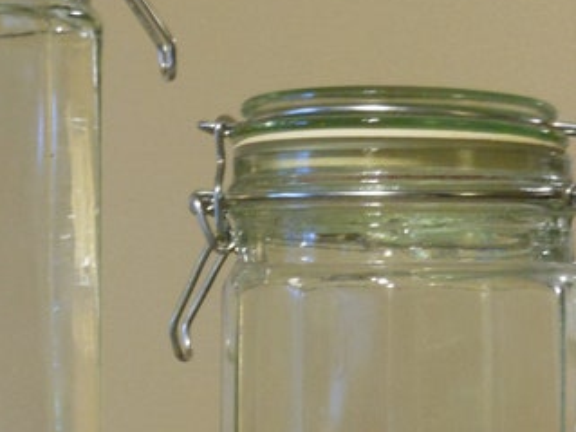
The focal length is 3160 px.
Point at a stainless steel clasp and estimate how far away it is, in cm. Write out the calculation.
Location: (212, 243)
Edge pixels: (183, 360), (228, 116)
Span in the image = √((228 − 183)² + (360 − 116)²) = 248 px
Actual span ≈ 7.2 cm
Depth = focal length × actual span ÷ span in the image = 3160 × 7.2 ÷ 248 = 91.7 cm
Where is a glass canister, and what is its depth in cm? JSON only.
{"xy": [390, 302], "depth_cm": 88.0}
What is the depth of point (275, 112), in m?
0.871
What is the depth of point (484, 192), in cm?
85.8
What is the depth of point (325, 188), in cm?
86.6
